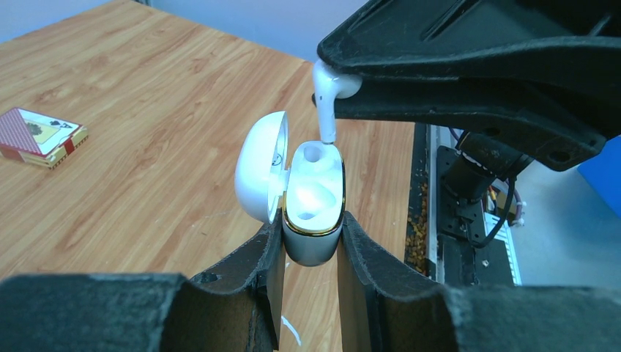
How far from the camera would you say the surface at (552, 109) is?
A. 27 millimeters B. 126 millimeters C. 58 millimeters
B. 126 millimeters
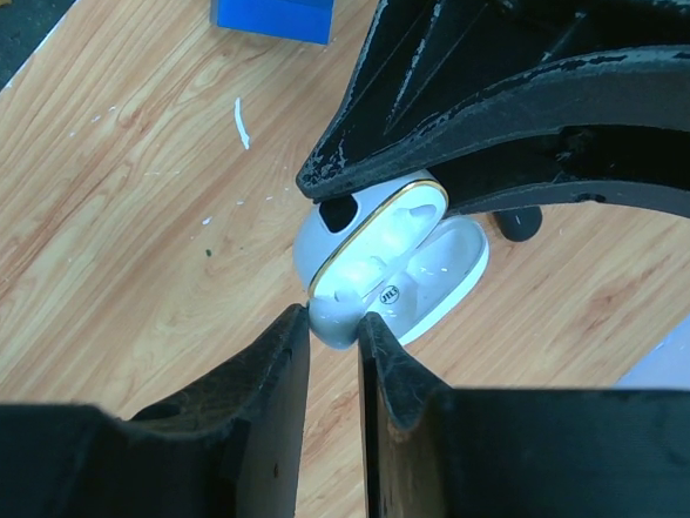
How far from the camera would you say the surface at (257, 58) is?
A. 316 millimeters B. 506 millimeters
A. 316 millimeters
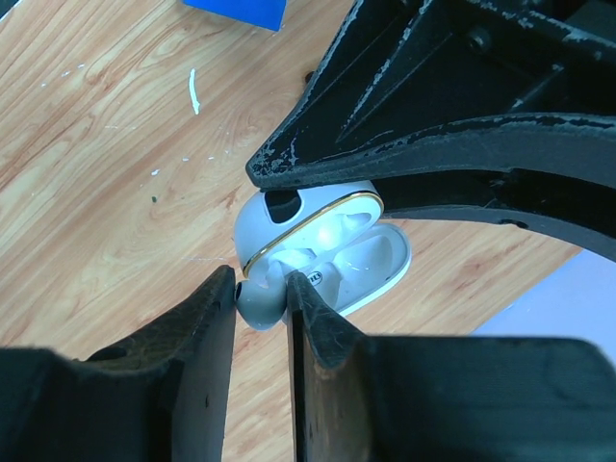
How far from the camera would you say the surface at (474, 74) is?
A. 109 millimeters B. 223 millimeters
A. 109 millimeters
